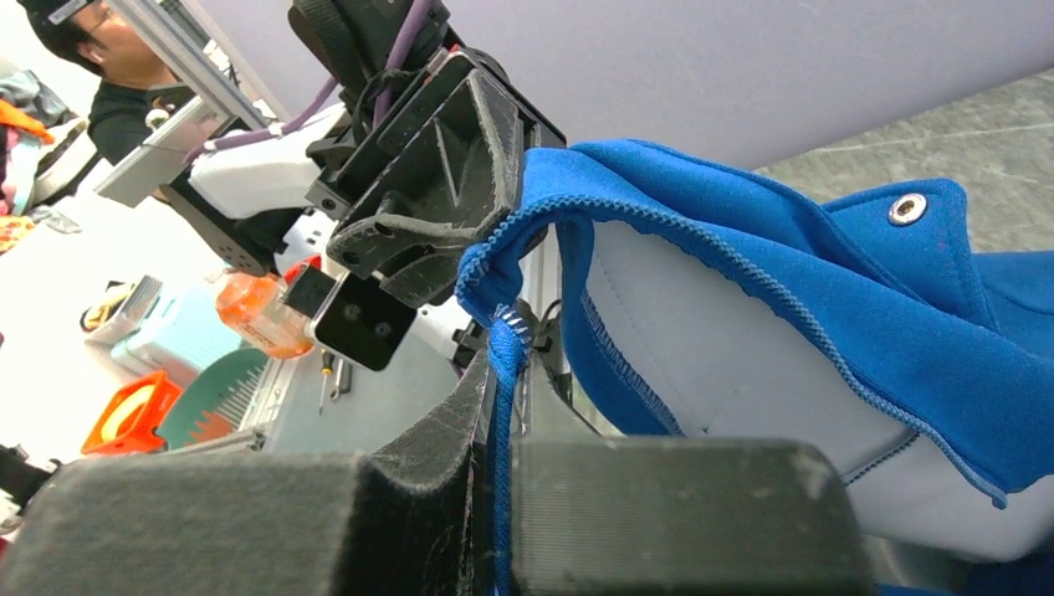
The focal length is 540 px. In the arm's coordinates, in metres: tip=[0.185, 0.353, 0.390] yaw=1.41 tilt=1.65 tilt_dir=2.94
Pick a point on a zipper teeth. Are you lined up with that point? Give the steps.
Zipper teeth: at (579, 201)
Spot straight below the gripper: (515, 363)
Offset right in the picture ≈ 0.032 m
Offset up in the picture ≈ 0.023 m
Picture right, in the arm's axes = (cos(yaw), sin(yaw)) = (cos(1.41), sin(1.41)) = (0.160, 0.987)
Picture up, in the arm's axes = (-sin(yaw), cos(yaw)) = (-0.987, 0.160)
Move = offset right · picture right + offset up · picture up = 0.032 · (0.160, 0.987) + 0.023 · (-0.987, 0.160) = (-0.018, 0.035) m
New position = tip + move = (0.185, 0.353) + (-0.018, 0.035) = (0.167, 0.388) m
Length of the move = √((-0.018)² + 0.035²) = 0.039 m
Lined up (within 0.02 m)? 0.039 ≥ 0.02, so no
